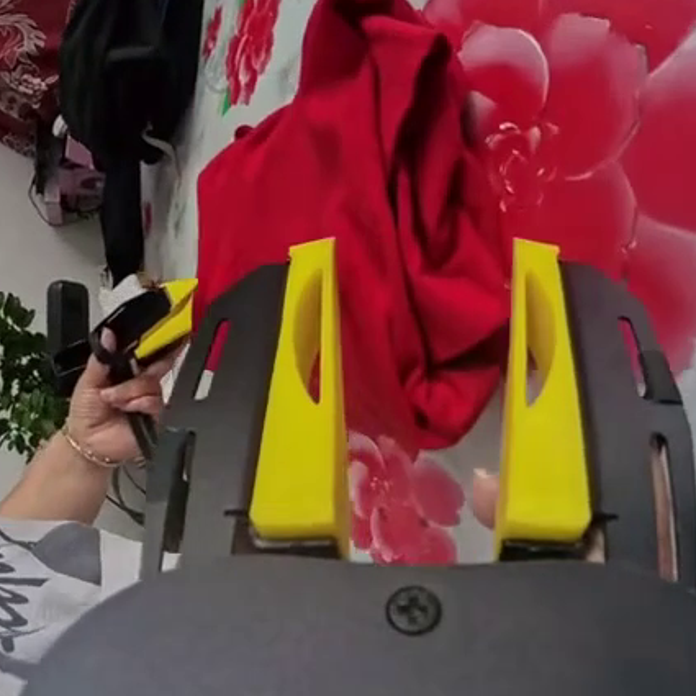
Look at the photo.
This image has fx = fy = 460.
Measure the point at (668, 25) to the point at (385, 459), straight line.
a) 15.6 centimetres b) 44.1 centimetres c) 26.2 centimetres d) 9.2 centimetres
c
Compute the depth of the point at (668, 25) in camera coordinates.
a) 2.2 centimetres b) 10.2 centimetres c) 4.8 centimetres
b
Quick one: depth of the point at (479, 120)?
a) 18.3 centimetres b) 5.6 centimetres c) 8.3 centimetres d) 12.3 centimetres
a
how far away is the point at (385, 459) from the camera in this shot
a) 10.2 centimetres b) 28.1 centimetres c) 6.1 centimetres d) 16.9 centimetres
b
